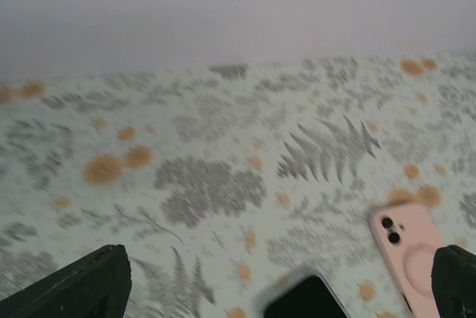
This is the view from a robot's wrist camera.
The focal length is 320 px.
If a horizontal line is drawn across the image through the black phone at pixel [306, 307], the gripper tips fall above it.
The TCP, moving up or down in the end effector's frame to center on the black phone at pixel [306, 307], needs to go 20.2 cm down.
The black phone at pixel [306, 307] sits 25.1 cm from the gripper's fingertips.
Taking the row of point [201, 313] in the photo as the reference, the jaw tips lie above it.
